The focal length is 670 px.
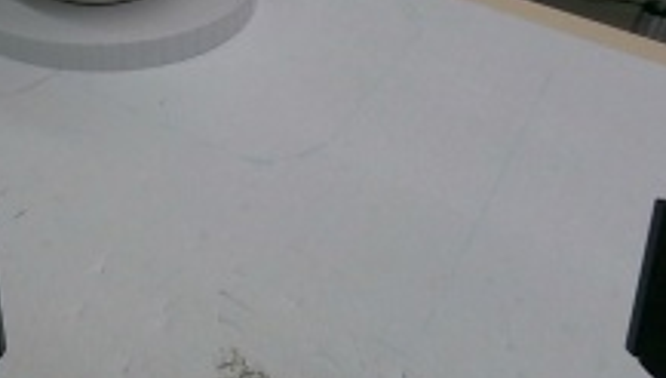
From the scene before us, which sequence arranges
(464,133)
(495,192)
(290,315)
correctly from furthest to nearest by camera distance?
(464,133) > (495,192) > (290,315)

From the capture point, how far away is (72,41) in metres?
0.303

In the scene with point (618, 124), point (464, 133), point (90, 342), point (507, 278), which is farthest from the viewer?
point (618, 124)

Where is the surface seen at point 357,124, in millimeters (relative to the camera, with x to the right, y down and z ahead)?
(10, -29, 309)

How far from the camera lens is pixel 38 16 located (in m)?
0.314

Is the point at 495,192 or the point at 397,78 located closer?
the point at 495,192

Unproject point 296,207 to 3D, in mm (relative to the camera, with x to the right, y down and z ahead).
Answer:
(-15, 7, 264)

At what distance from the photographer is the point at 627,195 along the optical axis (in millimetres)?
299

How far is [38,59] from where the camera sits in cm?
30.6

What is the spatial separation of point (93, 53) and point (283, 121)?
9.7 cm

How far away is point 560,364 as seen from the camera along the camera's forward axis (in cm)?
22.9

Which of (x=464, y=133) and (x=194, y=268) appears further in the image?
(x=464, y=133)

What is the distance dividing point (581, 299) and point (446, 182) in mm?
69

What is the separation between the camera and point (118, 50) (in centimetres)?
30.8

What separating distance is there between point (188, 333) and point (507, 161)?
16.4 centimetres

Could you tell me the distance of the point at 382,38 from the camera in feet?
1.211

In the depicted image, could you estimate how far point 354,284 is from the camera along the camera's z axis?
9.45 inches

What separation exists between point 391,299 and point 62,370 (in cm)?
11.2

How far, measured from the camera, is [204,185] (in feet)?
0.868

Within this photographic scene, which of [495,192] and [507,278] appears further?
[495,192]

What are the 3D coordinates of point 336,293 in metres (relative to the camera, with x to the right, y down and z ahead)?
(0.000, 0.036, 0.236)

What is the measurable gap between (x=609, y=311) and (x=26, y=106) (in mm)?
250

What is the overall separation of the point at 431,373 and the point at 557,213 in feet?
0.330
